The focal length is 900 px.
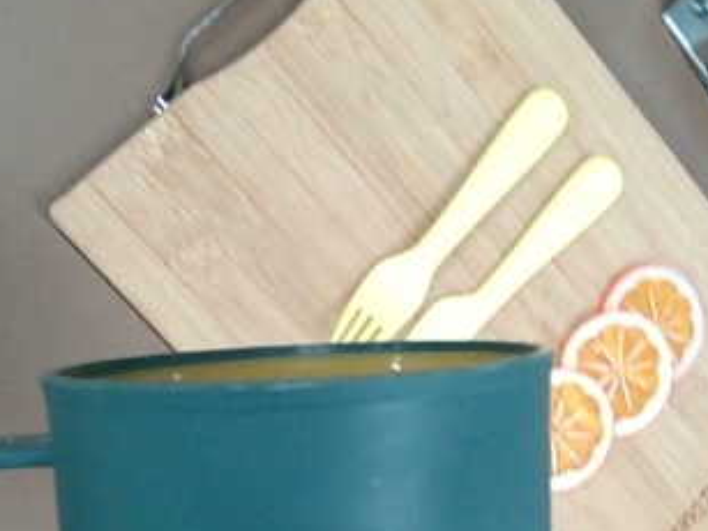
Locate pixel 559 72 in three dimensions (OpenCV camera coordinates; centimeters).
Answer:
(9.6, -8.8, 42.8)

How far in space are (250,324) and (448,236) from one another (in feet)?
0.31

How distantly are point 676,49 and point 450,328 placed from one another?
0.19 m

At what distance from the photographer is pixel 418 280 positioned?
1.289ft

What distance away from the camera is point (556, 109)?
41.9cm

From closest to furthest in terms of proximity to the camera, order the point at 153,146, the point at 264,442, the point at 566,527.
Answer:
the point at 264,442 < the point at 153,146 < the point at 566,527

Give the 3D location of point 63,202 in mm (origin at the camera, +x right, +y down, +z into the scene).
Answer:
(-116, -24, 366)

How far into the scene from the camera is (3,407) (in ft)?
1.20

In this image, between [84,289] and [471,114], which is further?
[471,114]

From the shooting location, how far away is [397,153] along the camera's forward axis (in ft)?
1.33

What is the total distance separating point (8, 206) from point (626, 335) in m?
0.28

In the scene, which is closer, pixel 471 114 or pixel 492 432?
pixel 492 432

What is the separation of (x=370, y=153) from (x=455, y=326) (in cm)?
8.5

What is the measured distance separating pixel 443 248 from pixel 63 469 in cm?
28.7

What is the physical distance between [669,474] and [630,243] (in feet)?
0.37

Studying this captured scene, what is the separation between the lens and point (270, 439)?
10.8cm

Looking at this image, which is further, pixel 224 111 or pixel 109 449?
pixel 224 111

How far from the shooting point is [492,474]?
0.12 metres

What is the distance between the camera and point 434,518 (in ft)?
0.37

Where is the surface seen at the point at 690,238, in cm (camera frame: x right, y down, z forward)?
(16.5, -1.2, 43.8)

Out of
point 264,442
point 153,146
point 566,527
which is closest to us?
point 264,442

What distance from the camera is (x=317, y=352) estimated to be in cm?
16.3

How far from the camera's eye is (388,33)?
0.41 metres
